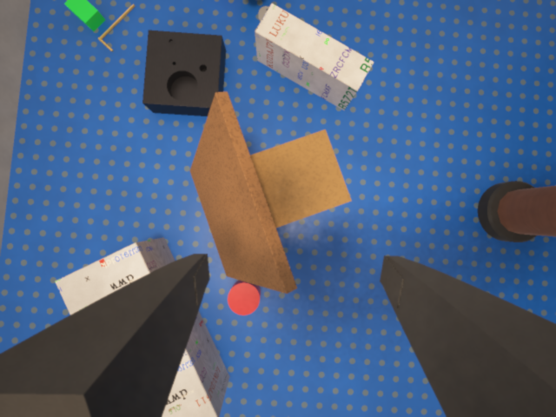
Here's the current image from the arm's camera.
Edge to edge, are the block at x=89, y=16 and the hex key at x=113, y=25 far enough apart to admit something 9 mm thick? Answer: yes
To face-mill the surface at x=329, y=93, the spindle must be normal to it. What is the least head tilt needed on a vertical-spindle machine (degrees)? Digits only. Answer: 90
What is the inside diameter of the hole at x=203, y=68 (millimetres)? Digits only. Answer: 10
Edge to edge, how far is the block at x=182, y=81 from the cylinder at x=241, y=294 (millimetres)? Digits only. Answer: 242
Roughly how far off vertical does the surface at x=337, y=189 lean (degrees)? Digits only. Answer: 90
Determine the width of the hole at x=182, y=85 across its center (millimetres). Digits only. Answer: 42
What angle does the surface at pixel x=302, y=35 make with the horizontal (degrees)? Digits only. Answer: 0
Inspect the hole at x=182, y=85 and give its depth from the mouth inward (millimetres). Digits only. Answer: 14
